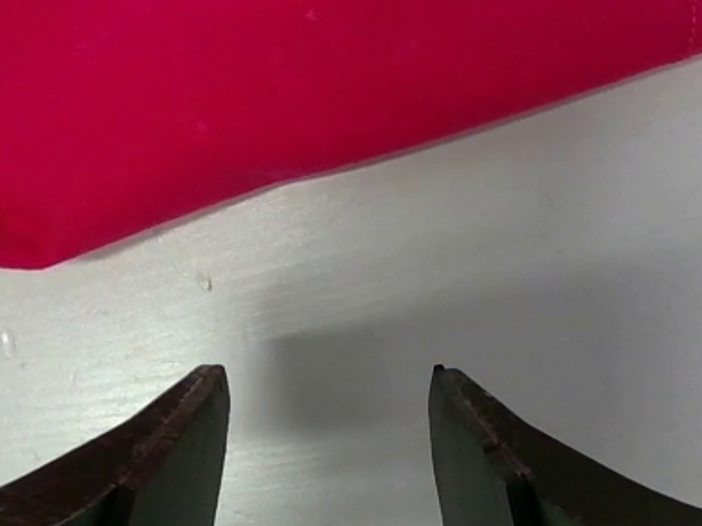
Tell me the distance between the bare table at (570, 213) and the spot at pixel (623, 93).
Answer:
2.8 cm
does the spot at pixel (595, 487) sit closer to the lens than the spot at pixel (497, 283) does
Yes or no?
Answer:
yes
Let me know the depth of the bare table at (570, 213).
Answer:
16.2 cm
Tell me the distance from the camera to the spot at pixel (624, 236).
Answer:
16.3 cm
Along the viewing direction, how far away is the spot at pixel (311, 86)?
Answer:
15.0 cm
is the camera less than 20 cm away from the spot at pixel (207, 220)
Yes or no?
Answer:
yes
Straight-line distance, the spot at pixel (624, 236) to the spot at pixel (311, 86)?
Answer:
7.7 cm
